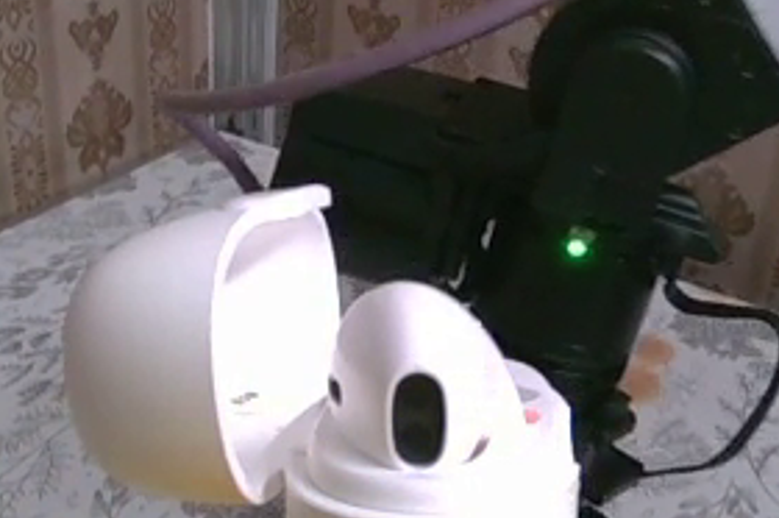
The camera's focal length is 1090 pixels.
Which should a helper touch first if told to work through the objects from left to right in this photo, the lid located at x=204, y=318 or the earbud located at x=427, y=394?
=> the lid
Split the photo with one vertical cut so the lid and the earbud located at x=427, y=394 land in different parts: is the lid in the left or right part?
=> left
